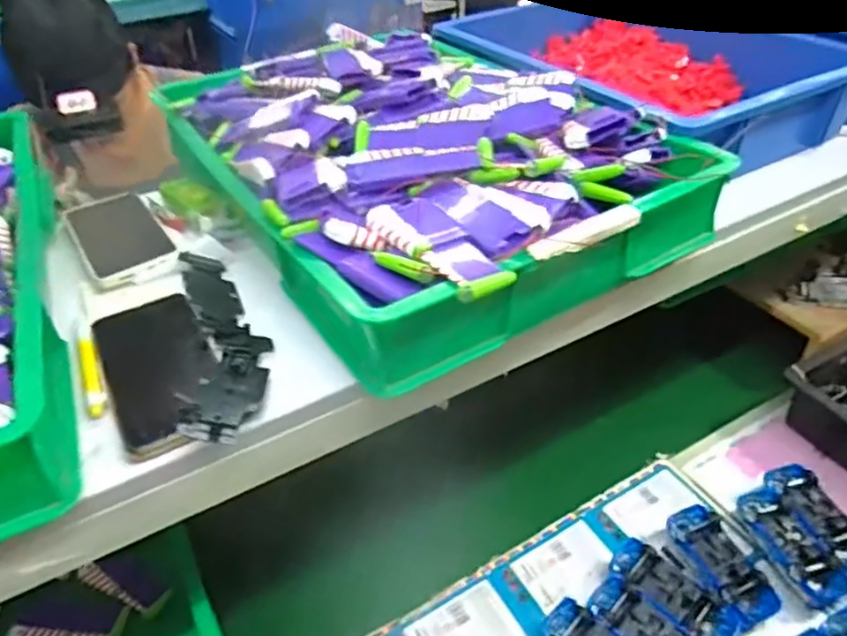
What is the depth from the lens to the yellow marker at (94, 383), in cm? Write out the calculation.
Opposite edges: (84, 338), (99, 418)
True size parallel to the image plane ≈ 6.0 cm
Size in the image = √((99 - 84)² + (418 - 338)²) = 81 px
Focal length ≈ 630 px
Distance from the camera = focal length · true size / size in the image = 630 · 6.0 / 81 = 46.7 cm
